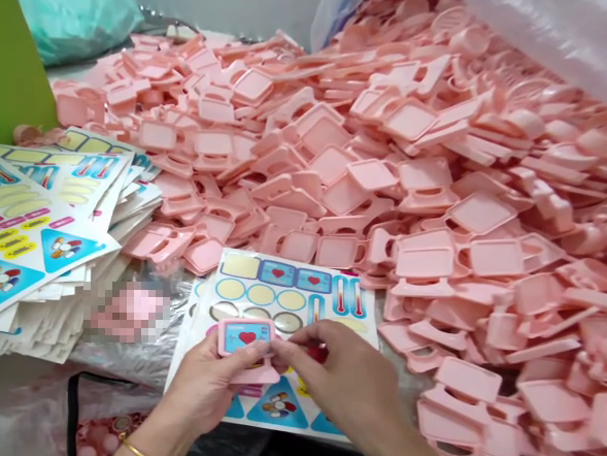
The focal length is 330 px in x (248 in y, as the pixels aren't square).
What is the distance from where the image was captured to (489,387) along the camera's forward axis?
38.0 centimetres

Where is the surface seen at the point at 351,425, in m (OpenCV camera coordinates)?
(0.040, 0.189, 0.225)

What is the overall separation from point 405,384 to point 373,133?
16.80 inches

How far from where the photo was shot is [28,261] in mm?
242

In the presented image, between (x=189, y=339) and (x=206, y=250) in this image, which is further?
(x=206, y=250)

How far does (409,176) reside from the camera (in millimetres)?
495

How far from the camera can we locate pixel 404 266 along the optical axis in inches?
17.77

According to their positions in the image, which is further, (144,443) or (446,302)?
(446,302)

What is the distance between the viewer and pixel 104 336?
0.30 meters

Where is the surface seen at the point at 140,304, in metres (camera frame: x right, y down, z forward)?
(-0.184, 0.112, 0.339)

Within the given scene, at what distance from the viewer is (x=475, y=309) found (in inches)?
17.24

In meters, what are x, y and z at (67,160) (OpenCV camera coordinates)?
(-0.302, -0.124, 0.401)

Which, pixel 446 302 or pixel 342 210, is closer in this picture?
pixel 446 302

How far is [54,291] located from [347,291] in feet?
1.15

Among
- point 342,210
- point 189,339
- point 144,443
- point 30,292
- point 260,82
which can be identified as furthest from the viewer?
point 260,82

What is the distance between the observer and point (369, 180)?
47.7cm

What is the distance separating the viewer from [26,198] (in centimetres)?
30.4

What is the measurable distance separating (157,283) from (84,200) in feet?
0.48

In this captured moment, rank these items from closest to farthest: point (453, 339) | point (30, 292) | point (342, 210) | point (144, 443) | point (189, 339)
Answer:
point (144, 443)
point (30, 292)
point (189, 339)
point (453, 339)
point (342, 210)

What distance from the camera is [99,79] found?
0.68 m

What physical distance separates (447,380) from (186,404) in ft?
0.96

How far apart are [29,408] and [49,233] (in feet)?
1.23

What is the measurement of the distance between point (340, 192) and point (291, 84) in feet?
0.81
